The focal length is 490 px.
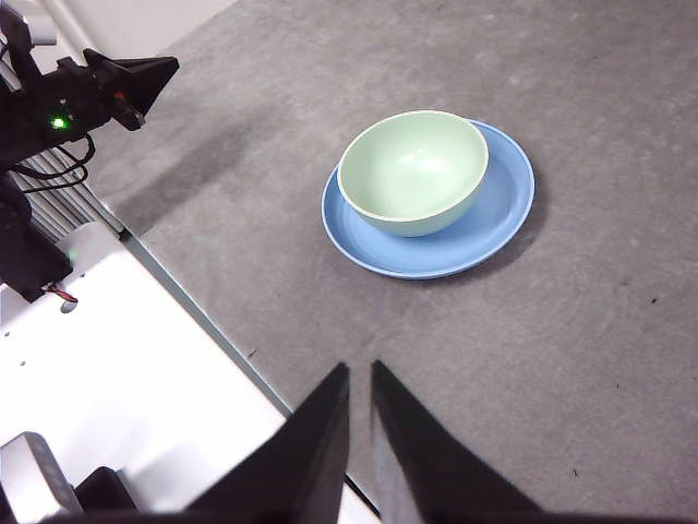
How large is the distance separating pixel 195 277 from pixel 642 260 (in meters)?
0.405

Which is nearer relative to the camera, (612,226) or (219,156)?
(612,226)

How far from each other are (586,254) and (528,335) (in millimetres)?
90

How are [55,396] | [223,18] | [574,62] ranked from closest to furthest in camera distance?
[55,396] → [574,62] → [223,18]

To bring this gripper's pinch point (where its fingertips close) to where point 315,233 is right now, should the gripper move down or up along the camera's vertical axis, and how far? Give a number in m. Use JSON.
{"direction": "up", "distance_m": 0.057}

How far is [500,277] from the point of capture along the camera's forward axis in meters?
0.419

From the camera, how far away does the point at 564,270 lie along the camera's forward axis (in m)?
0.410

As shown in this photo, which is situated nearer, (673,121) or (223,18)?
(673,121)

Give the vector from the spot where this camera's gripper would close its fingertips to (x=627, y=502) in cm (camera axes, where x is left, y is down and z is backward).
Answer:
(-16.9, 12.3, -18.8)

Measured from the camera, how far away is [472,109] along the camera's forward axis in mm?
546

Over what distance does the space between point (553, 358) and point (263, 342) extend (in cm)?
23.9

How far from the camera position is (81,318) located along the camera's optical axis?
19.54 inches

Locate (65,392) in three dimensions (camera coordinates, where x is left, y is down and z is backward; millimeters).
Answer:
(266, 120, -450)

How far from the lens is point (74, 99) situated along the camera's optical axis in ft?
1.471

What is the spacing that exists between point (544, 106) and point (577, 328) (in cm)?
26.0

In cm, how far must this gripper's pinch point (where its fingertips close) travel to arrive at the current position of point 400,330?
29.3

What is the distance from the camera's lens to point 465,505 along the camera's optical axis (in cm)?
6.7

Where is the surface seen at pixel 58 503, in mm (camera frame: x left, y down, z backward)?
(172, 140, -283)

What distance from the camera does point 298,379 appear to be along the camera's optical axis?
40.8 centimetres

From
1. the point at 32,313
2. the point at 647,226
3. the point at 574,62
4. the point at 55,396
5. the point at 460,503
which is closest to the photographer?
the point at 460,503

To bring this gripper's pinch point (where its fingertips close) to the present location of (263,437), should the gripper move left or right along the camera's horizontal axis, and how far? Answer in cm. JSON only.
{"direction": "left", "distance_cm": 7.5}

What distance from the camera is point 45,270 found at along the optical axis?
507 millimetres

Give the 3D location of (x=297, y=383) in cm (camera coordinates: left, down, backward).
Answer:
(5.0, 10.2, -40.6)

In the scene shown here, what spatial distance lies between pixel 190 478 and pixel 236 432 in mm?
46

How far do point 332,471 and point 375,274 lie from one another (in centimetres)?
36.0

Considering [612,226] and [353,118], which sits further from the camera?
[353,118]

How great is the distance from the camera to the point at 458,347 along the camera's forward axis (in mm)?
392
